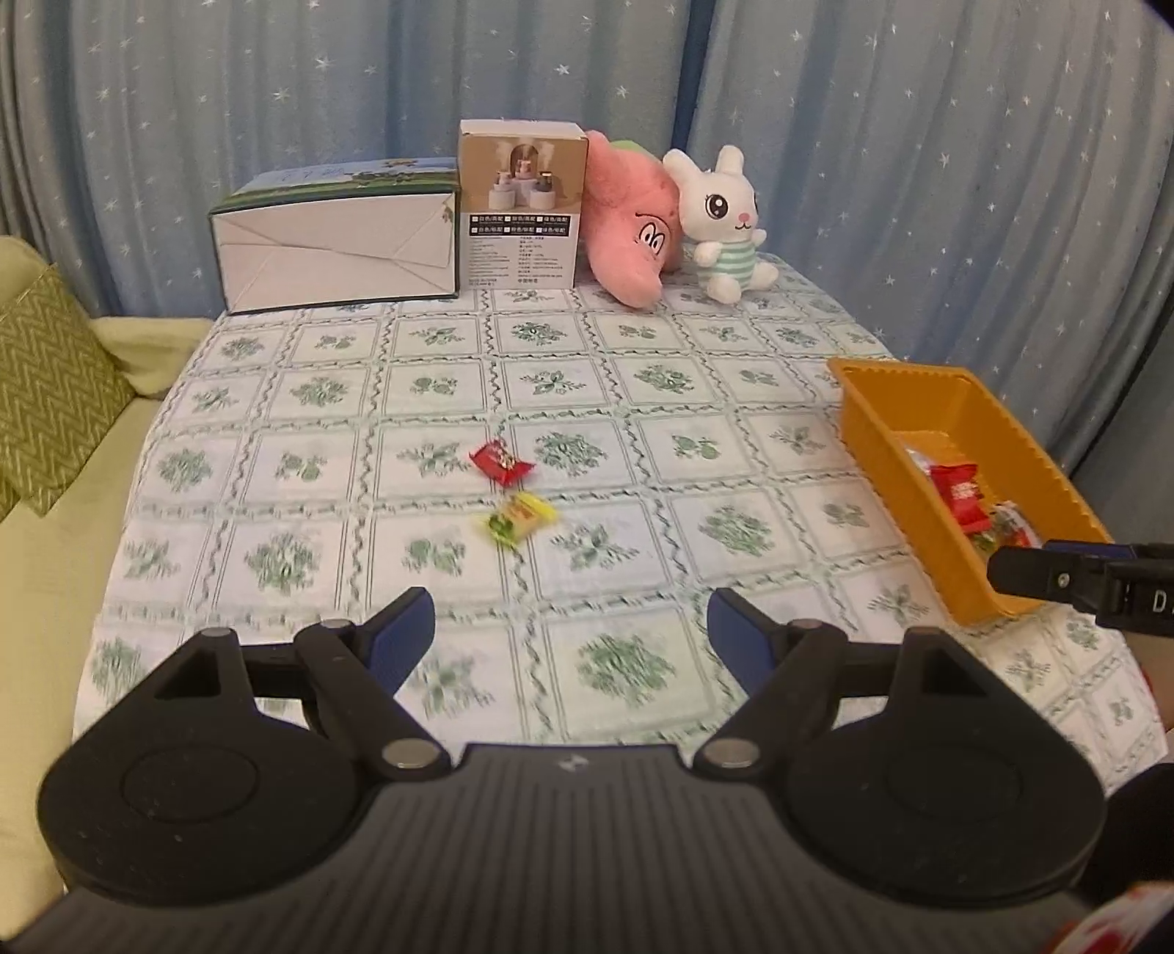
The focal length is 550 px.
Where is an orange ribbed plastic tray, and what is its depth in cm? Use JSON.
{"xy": [939, 412], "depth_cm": 47.6}
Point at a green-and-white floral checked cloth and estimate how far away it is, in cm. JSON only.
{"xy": [307, 481], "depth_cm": 35.8}
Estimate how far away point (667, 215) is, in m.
0.589
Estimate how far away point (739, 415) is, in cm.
46.0
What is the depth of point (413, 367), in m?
0.468
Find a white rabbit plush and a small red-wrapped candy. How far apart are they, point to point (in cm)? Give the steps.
White rabbit plush: pixel (719, 210), depth ≈ 55.8 cm
Small red-wrapped candy: pixel (495, 461), depth ≈ 37.4 cm
Difference in the image plane ≈ 35.9 cm
Depth difference = 55.8 − 37.4 = 18.4 cm
Straight-line distance = √(difference in the image plane² + depth difference²) = √(35.9² + 18.4²) = 40.3 cm
